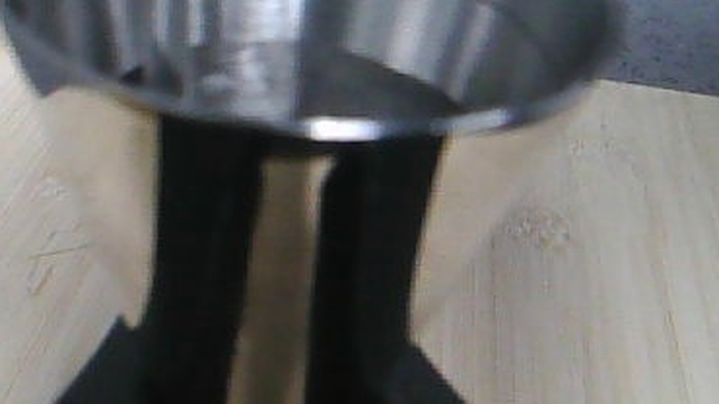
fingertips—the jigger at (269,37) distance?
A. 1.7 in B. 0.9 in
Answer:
A.
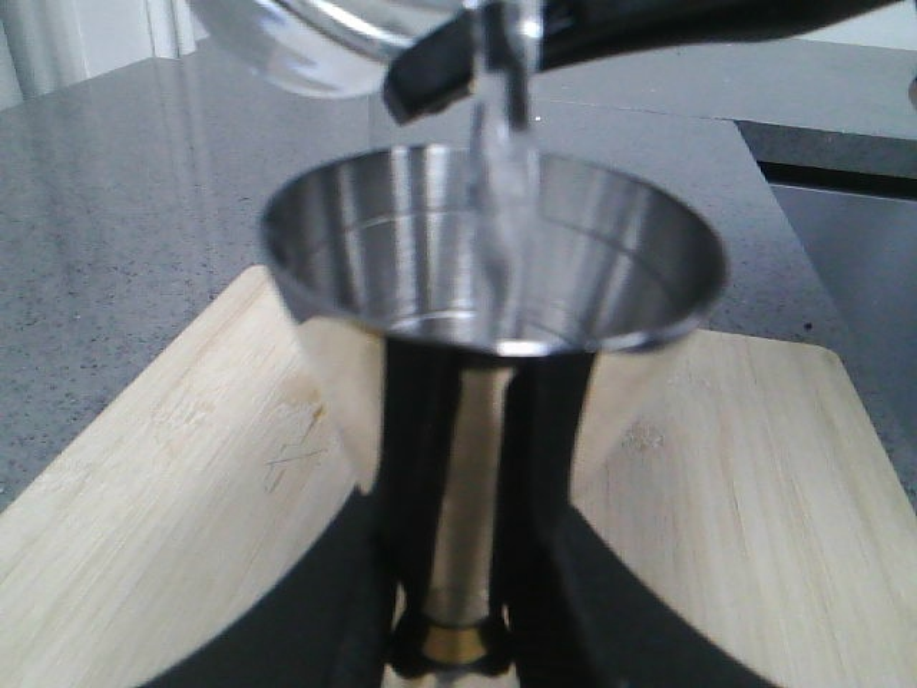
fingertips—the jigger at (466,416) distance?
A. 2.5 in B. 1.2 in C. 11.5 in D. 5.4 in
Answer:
A.
